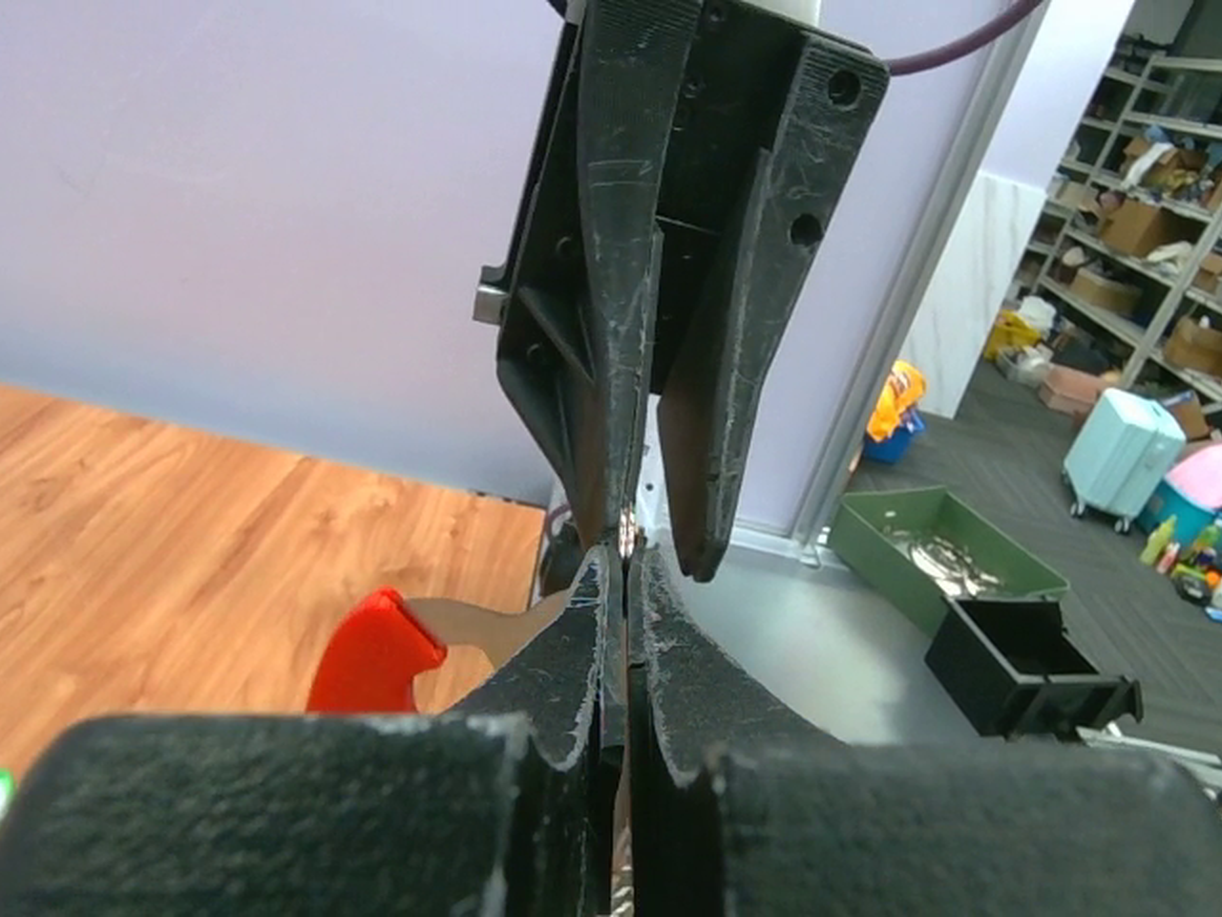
Operator: How long would the pale blue suitcase seen at (1131, 440) be if I held it up to a ruler? [meters] A rough figure will do.
Robot: 0.5 meters
